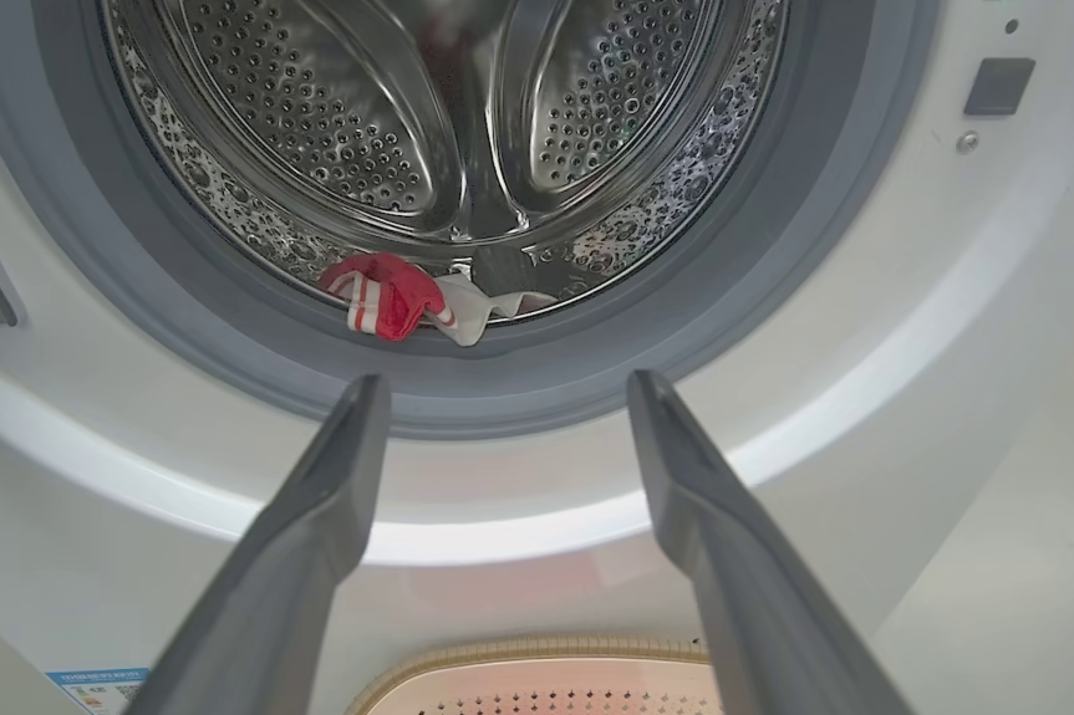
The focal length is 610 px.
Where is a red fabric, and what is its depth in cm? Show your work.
Position in the image: (383, 309)
Endpoints: (350, 309), (429, 276)
Span in pixels = sqrt((429 - 350)^2 + (309 - 276)^2) = 86 px
True span ≈ 4.4 cm
Depth = focal length * true span / span in pixels = 610 * 4.4 / 86 = 31.2 cm
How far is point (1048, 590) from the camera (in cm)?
51.7
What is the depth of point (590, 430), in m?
0.300
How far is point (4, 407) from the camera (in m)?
0.246
